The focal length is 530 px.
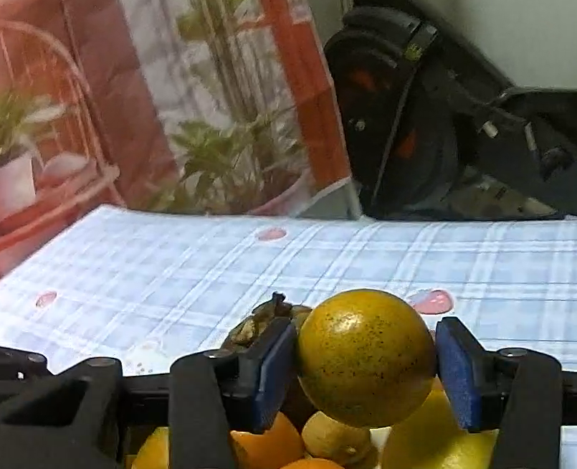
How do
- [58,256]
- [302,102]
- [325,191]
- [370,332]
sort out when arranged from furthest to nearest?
[325,191]
[302,102]
[58,256]
[370,332]

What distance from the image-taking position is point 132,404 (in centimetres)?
9.3

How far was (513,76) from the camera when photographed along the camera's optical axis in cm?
115.7

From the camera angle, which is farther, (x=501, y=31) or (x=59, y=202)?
(x=501, y=31)

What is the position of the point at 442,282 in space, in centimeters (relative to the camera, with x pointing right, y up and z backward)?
(9.5, -3.1, -32.1)

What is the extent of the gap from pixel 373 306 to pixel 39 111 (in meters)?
0.880

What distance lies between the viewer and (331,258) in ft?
1.269

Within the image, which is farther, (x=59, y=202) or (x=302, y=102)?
(x=302, y=102)

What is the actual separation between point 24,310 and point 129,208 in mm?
545

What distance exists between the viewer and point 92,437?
72 millimetres

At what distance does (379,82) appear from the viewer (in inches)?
44.36

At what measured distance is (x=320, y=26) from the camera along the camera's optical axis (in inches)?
50.92

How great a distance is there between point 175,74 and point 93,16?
0.643 ft

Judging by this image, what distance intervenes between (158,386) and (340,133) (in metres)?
1.123

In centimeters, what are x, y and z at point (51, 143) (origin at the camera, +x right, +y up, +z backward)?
(-42.5, 15.2, -87.3)

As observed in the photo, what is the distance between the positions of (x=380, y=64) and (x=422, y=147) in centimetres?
20.6

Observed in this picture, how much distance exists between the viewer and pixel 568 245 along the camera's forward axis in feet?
1.017

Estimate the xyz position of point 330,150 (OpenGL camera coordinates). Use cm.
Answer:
(9.1, 18.8, -118.0)

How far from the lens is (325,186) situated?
1204 mm

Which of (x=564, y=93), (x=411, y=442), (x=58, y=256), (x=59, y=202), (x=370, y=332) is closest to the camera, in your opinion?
(x=370, y=332)

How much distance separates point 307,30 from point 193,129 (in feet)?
1.056

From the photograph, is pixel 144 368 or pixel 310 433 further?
pixel 144 368

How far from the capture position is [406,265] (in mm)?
350
